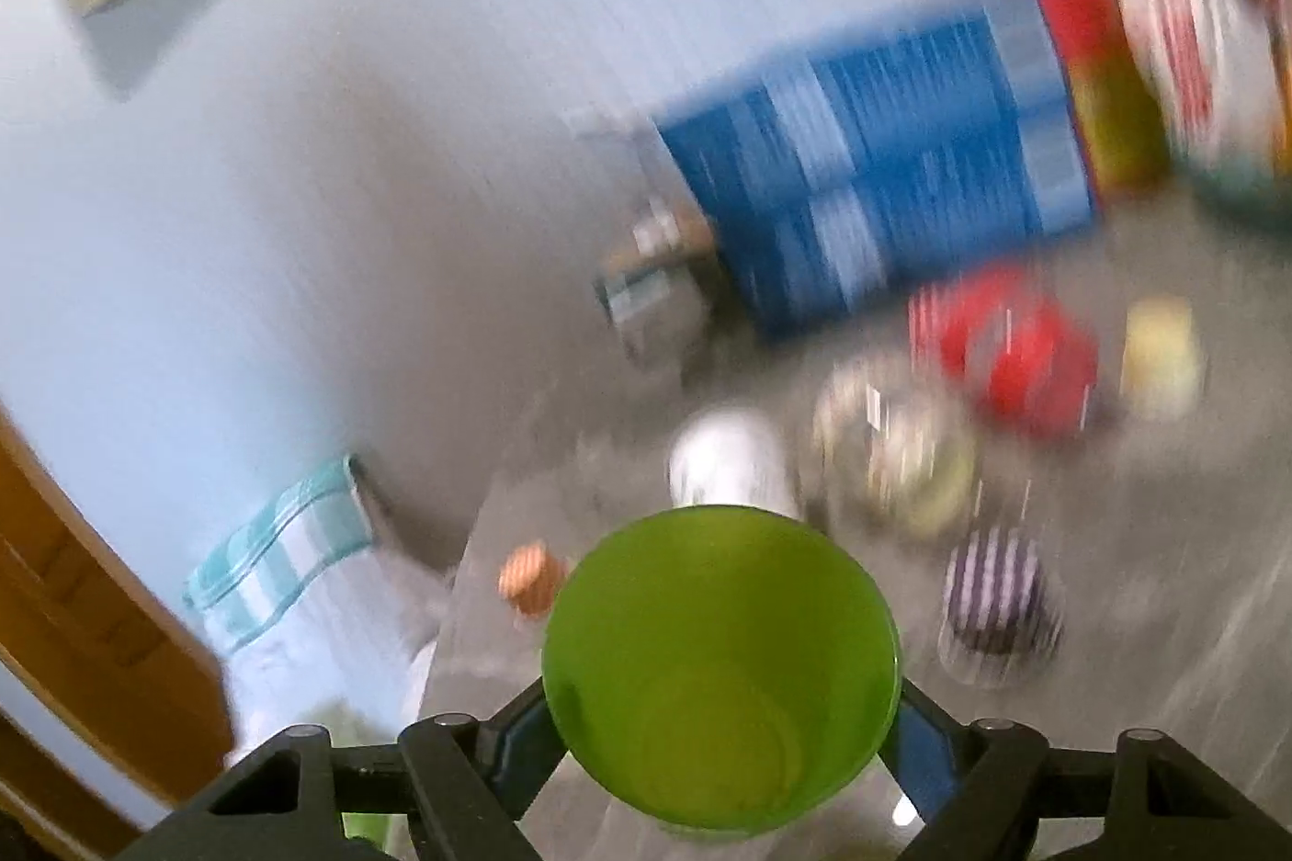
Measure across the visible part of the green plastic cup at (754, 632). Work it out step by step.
Real span ≈ 5.7 cm
Edge pixels: (602, 785), (838, 549)
Apparent span = √((838 − 602)² + (785 − 549)²) = 334 px
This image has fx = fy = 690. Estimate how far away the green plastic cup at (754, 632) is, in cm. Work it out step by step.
Distance = focal length × real span / apparent span = 690 × 5.7 / 334 = 11.8 cm
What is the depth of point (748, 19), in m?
0.564
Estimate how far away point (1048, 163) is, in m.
0.434
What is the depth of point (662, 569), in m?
0.114
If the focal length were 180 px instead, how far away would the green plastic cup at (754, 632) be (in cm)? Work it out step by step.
Distance = focal length × real span / apparent span = 180 × 5.7 / 334 = 3.1 cm
